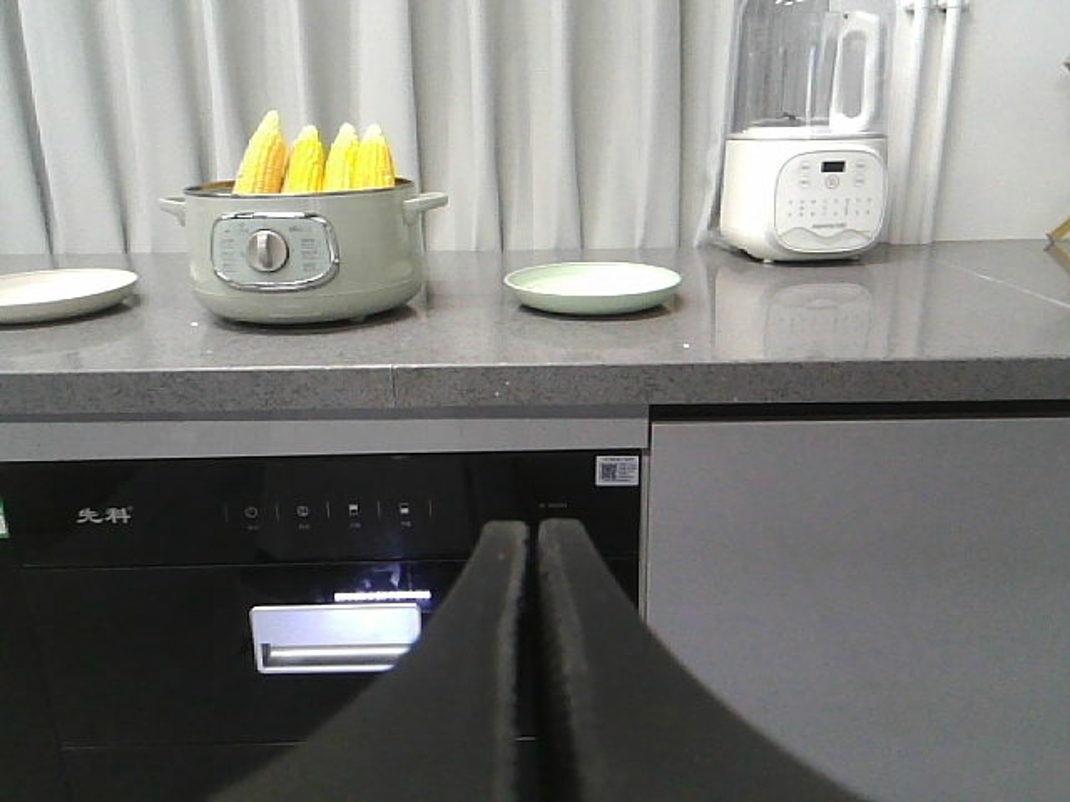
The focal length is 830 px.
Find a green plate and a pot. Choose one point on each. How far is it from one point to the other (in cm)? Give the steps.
Green plate: pixel (565, 279), depth ≈ 100.9 cm
Pot: pixel (310, 258), depth ≈ 79.7 cm
Gap in the image plane ≈ 25.3 cm
Depth gap = 100.9 − 79.7 = 21.2 cm
Straight-line distance = √(gap in the image plane² + depth gap²) = √(25.3² + 21.2²) = 33.0 cm
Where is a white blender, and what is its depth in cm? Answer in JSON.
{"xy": [805, 174], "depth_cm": 108.6}
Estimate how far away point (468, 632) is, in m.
0.086
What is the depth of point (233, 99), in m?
1.258
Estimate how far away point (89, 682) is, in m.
0.839
